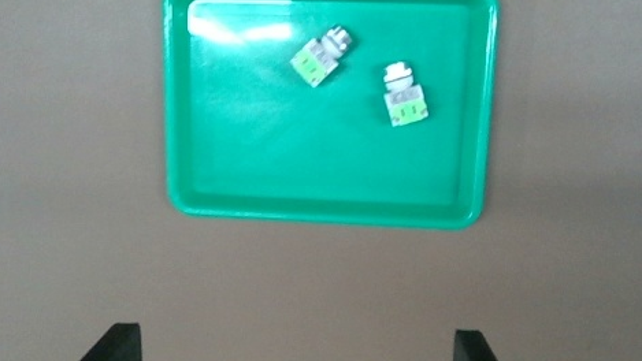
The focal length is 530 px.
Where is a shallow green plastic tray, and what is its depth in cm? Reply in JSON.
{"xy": [264, 145], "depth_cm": 58.3}
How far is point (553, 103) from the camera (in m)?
0.554
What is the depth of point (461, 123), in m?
0.562
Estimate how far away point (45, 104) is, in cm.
59.1
